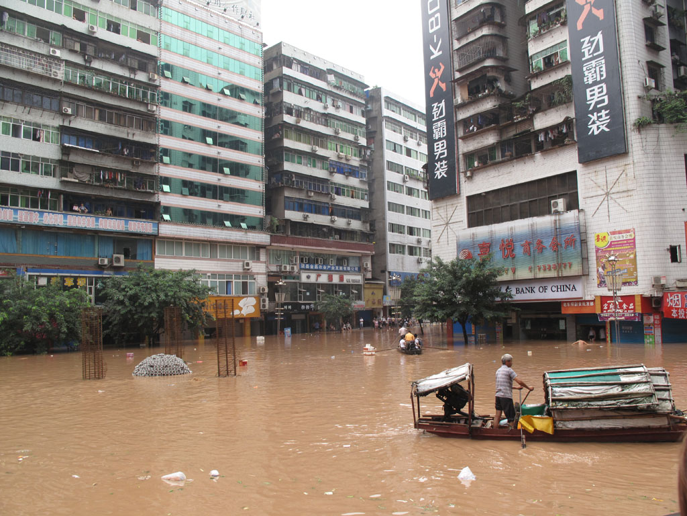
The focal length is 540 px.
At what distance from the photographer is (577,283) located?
112 ft

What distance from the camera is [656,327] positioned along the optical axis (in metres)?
30.5

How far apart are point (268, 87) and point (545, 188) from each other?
33705 millimetres

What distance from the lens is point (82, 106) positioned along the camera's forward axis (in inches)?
1599

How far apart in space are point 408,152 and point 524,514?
70.1 m

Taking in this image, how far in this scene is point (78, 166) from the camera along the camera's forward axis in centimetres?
3997

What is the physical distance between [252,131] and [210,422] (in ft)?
143

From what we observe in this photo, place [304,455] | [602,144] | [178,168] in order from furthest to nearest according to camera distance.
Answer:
[178,168], [602,144], [304,455]

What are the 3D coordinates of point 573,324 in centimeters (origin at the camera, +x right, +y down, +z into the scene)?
(1524, 443, 3553)

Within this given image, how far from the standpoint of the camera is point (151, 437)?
10.7m

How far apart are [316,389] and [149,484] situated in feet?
31.4

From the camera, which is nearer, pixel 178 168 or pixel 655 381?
pixel 655 381

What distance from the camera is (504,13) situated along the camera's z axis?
41.0 meters

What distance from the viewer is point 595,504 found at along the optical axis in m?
6.84

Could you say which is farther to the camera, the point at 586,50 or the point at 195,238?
the point at 195,238

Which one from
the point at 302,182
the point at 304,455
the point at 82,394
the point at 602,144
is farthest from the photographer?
the point at 302,182

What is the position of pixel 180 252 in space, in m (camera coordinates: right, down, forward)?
(-14.16, -0.44, 46.41)

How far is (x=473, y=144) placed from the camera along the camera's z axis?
136ft

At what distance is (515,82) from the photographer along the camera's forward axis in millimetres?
41469

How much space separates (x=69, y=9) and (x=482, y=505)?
150 feet

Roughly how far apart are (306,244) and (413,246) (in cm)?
2099

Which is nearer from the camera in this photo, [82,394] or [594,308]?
[82,394]

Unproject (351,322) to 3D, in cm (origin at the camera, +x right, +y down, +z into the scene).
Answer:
(99, 761, 6297)
